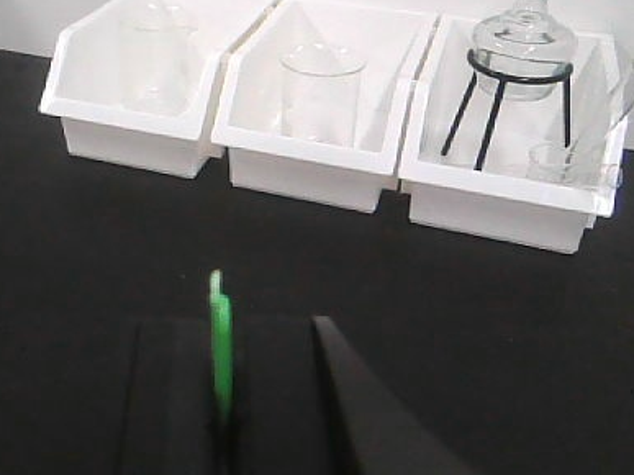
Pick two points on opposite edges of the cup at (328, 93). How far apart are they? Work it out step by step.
Real size ≈ 6.6 cm
Opposite edges: (282, 87), (357, 98)
Apparent size = √((357 - 282)² + (98 - 87)²) = 76 px
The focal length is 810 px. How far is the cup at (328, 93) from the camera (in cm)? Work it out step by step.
Distance from the camera = focal length · real size / apparent size = 810 · 6.6 / 76 = 70.3 cm
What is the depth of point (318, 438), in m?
0.093
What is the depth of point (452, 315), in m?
0.573
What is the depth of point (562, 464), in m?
0.463
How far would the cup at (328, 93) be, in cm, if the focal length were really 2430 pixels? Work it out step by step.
Distance from the camera = focal length · real size / apparent size = 2430 · 6.6 / 76 = 211.0 cm
